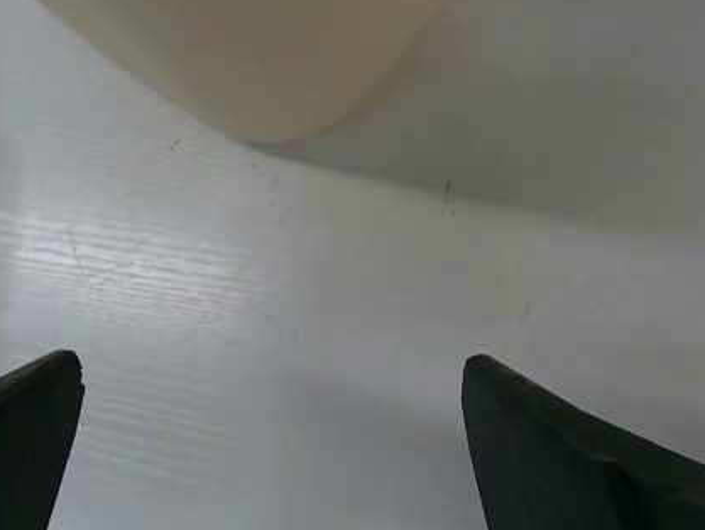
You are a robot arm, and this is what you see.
Is it pixel (41,525) or pixel (688,170) that's closer to the camera?
pixel (41,525)
Need depth of pixel (573,210) from the camera. (in centimeters)
~26.9 cm
How far back from the lens is pixel (39,44) in centimeters?
~28.5 cm
I need to know: is pixel (17,353) over 60 cm from the camera?
no
Depth to pixel (146,473), please. (in centimeters)
~26.4 cm
Measure the straight-line distance from pixel (465,178) to pixel (573,210). (in centimeters)
~4.4 cm
What is the true 3D distance from pixel (39,44) to pixel (146,473) in centimeters?
~19.2 cm
What is the true 3D distance from pixel (17,353) to pixel (41,525) in centimeters?
~17.1 cm
